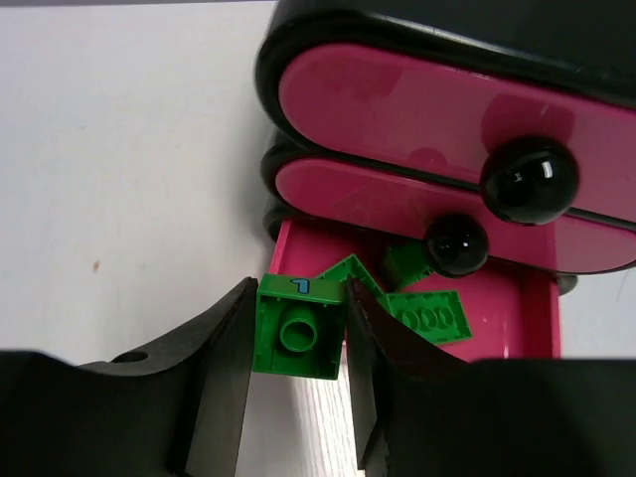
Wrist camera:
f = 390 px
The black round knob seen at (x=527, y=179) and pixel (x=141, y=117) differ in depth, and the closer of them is the black round knob seen at (x=527, y=179).
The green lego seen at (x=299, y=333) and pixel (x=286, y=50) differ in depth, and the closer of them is pixel (x=286, y=50).
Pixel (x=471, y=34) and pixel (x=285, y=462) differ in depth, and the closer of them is pixel (x=471, y=34).
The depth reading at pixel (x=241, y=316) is 0.11m.
